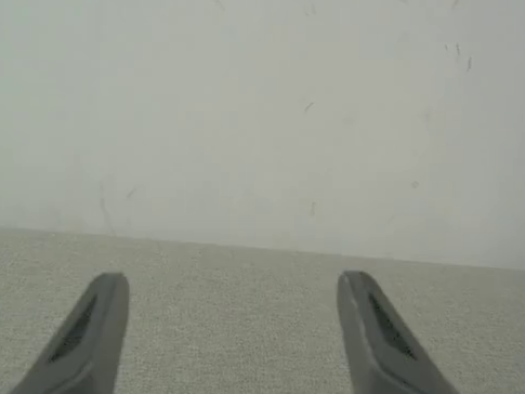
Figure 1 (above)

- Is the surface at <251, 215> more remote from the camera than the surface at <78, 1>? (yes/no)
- Yes.
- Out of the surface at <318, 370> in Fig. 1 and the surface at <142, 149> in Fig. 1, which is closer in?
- The surface at <318, 370> in Fig. 1.
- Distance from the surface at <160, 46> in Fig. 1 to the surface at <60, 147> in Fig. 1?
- 168 millimetres.
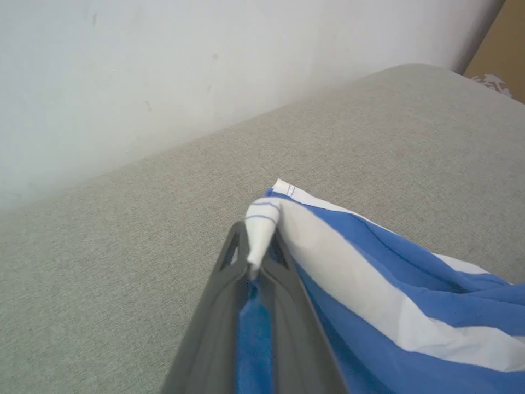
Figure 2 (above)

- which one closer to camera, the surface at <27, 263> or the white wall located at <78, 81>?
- The surface at <27, 263>.
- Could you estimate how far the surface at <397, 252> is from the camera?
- 226 millimetres.
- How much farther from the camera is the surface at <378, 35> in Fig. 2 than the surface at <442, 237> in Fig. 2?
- 315 millimetres.
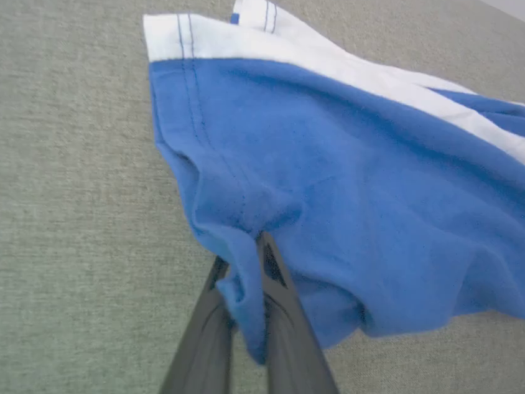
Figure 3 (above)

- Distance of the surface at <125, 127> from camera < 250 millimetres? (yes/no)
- Yes.
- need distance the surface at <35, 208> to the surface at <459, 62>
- 333 millimetres.
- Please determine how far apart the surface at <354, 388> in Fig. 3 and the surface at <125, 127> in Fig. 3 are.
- 158 millimetres.
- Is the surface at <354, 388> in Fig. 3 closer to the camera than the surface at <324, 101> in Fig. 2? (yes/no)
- Yes.
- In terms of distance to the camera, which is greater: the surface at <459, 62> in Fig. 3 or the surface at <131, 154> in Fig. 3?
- The surface at <459, 62> in Fig. 3.
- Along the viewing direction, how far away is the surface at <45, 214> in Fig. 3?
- 118 millimetres.
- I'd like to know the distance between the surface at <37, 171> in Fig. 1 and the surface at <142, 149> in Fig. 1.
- 129 millimetres.
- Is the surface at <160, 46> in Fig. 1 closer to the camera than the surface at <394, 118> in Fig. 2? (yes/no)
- No.
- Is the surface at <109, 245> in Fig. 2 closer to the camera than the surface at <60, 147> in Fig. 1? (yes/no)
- Yes.
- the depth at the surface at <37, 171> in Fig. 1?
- 638 millimetres.
